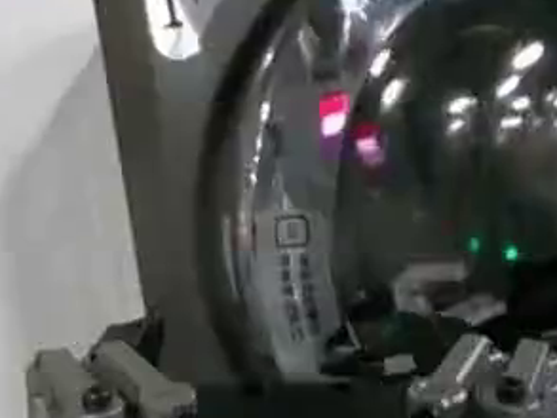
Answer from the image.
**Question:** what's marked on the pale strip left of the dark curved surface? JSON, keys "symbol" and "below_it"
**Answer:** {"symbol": "dark square outline with a small mark inside", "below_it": "columns of small dark print, too blurry to read"}

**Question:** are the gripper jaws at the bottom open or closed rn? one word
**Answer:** open

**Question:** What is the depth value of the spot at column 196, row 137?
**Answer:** Approx. 21.2 in

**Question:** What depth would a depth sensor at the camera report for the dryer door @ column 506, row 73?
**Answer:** Approx. 21.5 in

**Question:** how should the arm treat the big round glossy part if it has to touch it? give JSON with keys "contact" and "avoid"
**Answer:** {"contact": "push or pull gently at the rim", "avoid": "scraping or knocking the shiny curved surface with the metal fingers"}

